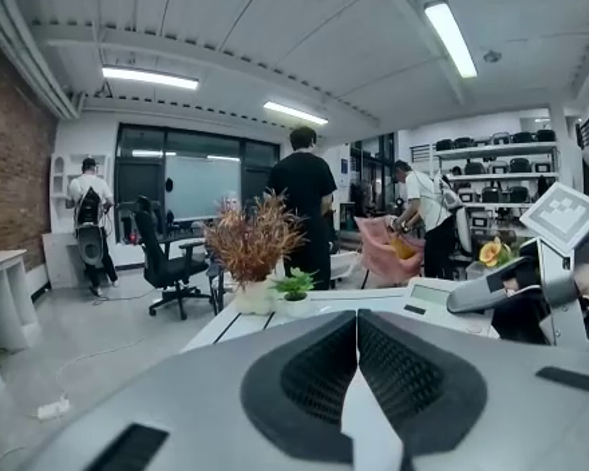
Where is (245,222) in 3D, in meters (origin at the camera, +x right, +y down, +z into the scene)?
(-0.094, -0.024, 0.397)

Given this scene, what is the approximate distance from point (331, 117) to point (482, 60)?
2.76 meters

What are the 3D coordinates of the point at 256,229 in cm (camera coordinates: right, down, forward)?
(-7.4, -1.1, 40.0)

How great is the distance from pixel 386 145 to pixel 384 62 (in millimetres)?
3464

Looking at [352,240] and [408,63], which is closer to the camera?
[408,63]

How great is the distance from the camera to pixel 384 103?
2.79 meters

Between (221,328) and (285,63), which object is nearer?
(221,328)

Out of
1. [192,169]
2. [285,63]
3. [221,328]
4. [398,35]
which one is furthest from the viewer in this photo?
[192,169]

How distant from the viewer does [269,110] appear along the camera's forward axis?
11.592 ft

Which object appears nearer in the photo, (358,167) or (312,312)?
(312,312)

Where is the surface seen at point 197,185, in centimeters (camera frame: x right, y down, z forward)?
(-199.7, -96.3, 401.8)

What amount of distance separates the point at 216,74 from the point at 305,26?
4.968 feet

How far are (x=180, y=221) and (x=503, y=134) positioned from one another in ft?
18.96

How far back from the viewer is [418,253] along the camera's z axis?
191.3 centimetres

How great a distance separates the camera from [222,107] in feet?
11.18

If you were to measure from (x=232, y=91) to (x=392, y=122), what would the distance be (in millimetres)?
3055

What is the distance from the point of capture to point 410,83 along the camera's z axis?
206.1 cm

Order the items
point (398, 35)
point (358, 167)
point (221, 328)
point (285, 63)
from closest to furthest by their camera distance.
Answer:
point (221, 328) < point (398, 35) < point (285, 63) < point (358, 167)

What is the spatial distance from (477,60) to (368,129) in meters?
2.59

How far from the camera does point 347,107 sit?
3.03 m

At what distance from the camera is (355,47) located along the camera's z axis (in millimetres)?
1622

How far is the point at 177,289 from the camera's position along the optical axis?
2.07 metres

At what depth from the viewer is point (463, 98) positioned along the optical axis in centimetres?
181.0
